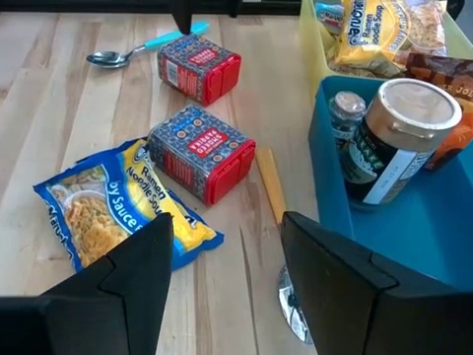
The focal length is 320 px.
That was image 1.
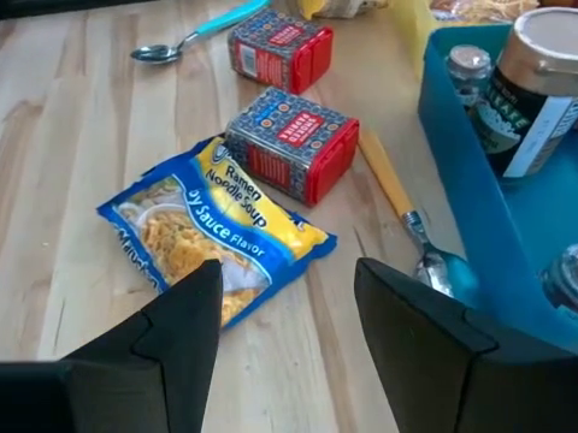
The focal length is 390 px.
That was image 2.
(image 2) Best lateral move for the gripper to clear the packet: right.
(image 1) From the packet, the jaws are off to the right as seen in the photo.
